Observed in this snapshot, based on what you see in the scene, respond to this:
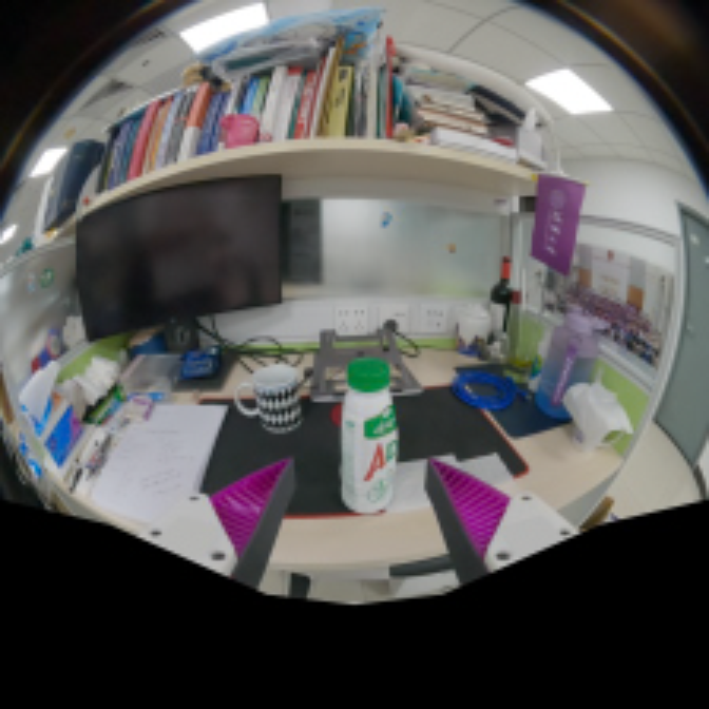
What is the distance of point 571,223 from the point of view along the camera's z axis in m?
0.340

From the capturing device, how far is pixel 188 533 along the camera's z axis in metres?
0.065

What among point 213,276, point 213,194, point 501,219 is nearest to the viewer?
point 213,194

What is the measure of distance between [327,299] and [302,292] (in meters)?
0.071

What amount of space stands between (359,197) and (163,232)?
0.491 meters

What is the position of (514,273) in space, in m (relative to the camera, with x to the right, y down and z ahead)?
(0.472, -0.236, 0.704)

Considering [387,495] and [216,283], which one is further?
[216,283]

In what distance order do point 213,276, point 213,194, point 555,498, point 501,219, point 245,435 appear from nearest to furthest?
point 555,498
point 245,435
point 213,194
point 213,276
point 501,219

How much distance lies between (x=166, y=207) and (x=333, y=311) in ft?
1.709

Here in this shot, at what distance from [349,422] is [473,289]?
670 mm

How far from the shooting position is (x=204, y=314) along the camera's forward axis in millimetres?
593

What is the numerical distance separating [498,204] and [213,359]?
90.2 cm

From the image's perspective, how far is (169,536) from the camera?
59 mm

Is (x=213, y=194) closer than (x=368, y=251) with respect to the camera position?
Yes

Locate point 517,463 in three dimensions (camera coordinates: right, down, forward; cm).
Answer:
(26.2, 18.0, 36.6)

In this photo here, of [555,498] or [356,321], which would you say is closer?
[555,498]

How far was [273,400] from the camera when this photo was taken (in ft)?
1.410

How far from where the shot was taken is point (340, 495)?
0.343 metres

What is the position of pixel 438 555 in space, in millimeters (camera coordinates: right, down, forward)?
(101, 249, 259)

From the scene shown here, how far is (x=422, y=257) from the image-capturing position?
2.364 feet

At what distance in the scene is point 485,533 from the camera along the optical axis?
2.81 inches

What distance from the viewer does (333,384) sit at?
2.023 ft

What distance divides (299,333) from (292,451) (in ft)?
1.315
